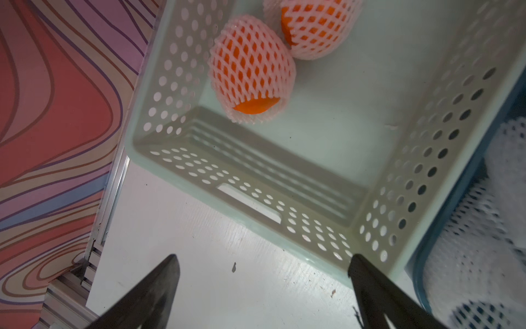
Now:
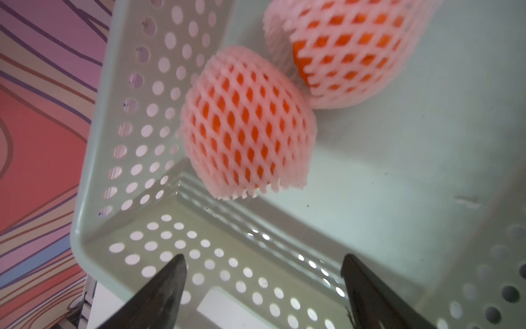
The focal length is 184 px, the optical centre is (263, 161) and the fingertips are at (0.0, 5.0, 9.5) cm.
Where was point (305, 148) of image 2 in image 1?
[288, 76]
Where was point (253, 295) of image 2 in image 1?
[252, 193]
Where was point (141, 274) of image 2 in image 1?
[176, 167]
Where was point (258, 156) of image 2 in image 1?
[261, 72]
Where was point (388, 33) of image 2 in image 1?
[332, 5]
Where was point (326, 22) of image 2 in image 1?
out of view
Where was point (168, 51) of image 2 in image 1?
[198, 16]
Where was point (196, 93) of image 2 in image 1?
[223, 36]
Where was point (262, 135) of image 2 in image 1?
[264, 59]
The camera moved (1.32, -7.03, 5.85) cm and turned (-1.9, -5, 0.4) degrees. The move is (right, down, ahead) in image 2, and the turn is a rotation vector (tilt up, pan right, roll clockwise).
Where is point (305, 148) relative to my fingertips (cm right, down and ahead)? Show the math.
Same point in image 1: (288, 76)
Lens distortion: small, but non-square pixels can throw off triangulation
Depth ≈ 10.1 cm
Right of the camera = (x - centre x) × depth / focal length = (305 - 263) × 10.1 / 184 = 2.3 cm
Down from the camera = (y - centre y) × depth / focal length = (148 - 161) × 10.1 / 184 = -0.7 cm
Offset = (right, down, depth) - fingertips = (2.3, -0.7, 10.1) - (0.0, 5.0, 9.5) = (2.3, -5.7, 0.6) cm
Would closing now pinch that exact spot? no
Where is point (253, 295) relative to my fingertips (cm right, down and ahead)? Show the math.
Same point in image 1: (252, 193)
Lens distortion: small
Without the rotation = (252, 193) rotated by (1.9, 5, -0.4) degrees = (268, 187)
Disparity in y = 187 - 295 = -108 px
Pixels from centre = 187 - 161 = 26 px
Depth = (focal length × move down - pixels from centre × move ahead) / disparity = (184 × (-7.03) - 26 × 5.85) / (-108) = (-1293.52 - 152.1) / (-108) = -1445.62 / (-108) = 13.4 cm
Right of the camera ≈ -0.7 cm
Down from the camera ≈ 9.1 cm
Offset = (right, down, depth) - fingertips = (-0.7, 9.1, 13.4) - (0.0, 5.0, 9.5) = (-0.7, 4.1, 3.9) cm
Would closing now pinch that exact spot? no
